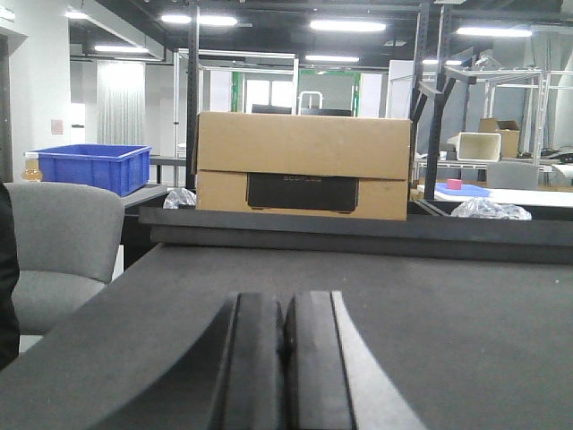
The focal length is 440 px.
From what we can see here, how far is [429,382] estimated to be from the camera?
18.76 inches

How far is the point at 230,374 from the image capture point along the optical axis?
8.0 centimetres

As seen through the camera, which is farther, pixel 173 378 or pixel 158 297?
pixel 158 297

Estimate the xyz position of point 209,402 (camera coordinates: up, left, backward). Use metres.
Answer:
(-0.033, 0.011, -0.072)

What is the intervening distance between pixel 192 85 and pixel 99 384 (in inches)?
54.35

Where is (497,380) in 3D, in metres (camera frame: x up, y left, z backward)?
(-0.200, -0.240, -0.486)

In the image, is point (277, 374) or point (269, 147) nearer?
point (277, 374)

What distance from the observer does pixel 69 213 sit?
1185 mm

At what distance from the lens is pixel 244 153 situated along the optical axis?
37.47 inches

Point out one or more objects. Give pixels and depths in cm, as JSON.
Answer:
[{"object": "grey chair", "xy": [58, 243], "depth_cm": 118.4}, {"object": "belt", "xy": [430, 305], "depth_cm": 68.4}]

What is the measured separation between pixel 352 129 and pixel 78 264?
2.593 ft

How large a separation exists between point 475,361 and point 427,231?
0.43 m

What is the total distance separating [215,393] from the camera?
7.4 cm

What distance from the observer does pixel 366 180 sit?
3.119ft

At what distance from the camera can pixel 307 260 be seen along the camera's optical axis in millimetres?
893

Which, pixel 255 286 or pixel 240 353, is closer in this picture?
pixel 240 353

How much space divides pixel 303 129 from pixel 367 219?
0.768ft

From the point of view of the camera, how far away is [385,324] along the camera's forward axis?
61.1 centimetres
